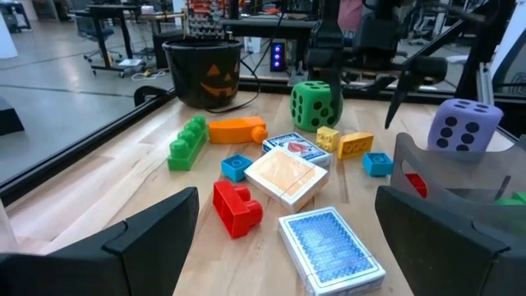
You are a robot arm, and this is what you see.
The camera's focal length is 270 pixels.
Question: Suppose the picture were reflected as in a mirror. Where would the green block at 313,106 sit relative to the gripper, left or right?
Answer: left

Question: A list sorted from nearest to farthest from the camera puts the green block at 313,106 before the red block at 240,210. Is that order wrong or correct?
Answer: wrong

Question: An instruction says 'move ___ from the blue block at 234,164 to reach the green block at 313,106' in the camera's view. Which word would make it wrong, left or right?
Answer: left

Question: With focus locked on the orange block at 236,131, does the red block at 240,210 sit behind the focus or in front of the focus?
Answer: in front of the focus

